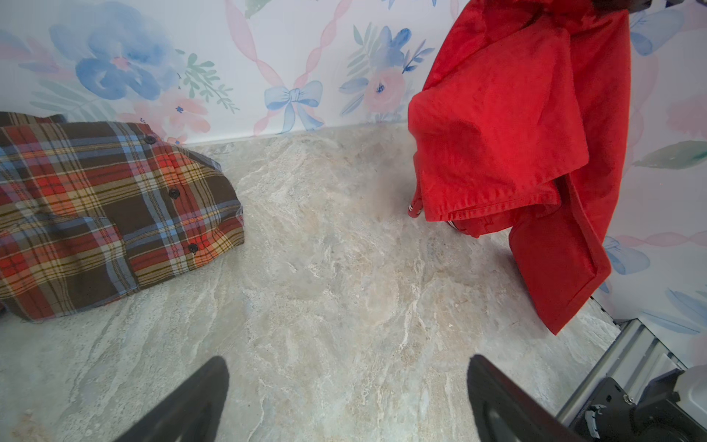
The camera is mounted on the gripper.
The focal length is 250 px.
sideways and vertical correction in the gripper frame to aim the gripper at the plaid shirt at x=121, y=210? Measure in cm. Left by 29.1 centimetres, down by 4.1 centimetres.
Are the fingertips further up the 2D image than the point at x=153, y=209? No.
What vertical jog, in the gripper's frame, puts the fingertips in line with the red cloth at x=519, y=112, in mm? Up by 66 millimetres.
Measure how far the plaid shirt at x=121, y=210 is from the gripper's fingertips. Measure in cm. 37.8 centimetres.
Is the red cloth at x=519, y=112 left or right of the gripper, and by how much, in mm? Right by 214 millimetres.
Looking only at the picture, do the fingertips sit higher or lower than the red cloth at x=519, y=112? Lower.
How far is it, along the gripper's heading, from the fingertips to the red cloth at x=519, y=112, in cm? 26.5 centimetres.
